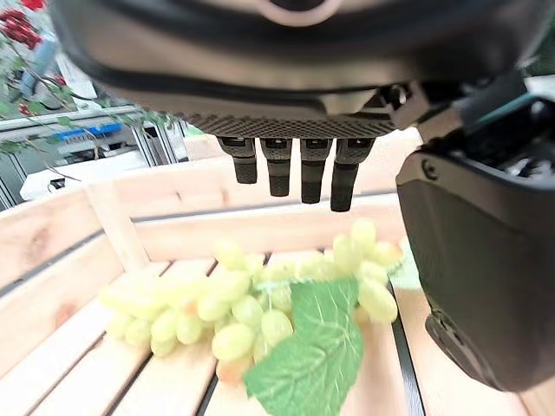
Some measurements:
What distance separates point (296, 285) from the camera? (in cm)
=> 14.0 centimetres.
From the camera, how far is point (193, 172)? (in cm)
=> 32.4 centimetres.
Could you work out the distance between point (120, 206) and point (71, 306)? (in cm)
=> 13.0 centimetres.
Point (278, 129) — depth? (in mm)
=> 81 millimetres.
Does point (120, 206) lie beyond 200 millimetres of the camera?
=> Yes.
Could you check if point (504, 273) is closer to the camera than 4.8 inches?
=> Yes.
